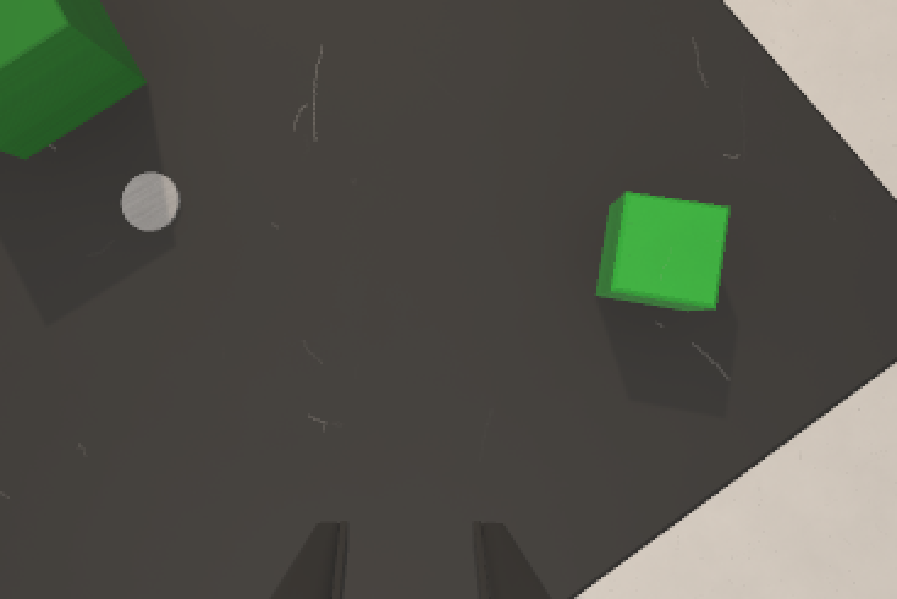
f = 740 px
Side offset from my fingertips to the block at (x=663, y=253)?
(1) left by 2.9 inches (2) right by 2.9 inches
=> (2)
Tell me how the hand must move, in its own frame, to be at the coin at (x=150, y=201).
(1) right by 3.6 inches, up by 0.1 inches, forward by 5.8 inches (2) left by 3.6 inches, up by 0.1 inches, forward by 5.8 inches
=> (2)
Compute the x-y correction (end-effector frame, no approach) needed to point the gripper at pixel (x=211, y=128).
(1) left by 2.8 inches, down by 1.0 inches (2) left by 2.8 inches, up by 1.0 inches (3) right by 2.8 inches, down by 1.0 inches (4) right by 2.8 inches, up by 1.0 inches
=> (2)
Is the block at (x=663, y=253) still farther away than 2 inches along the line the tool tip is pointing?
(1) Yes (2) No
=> (1)
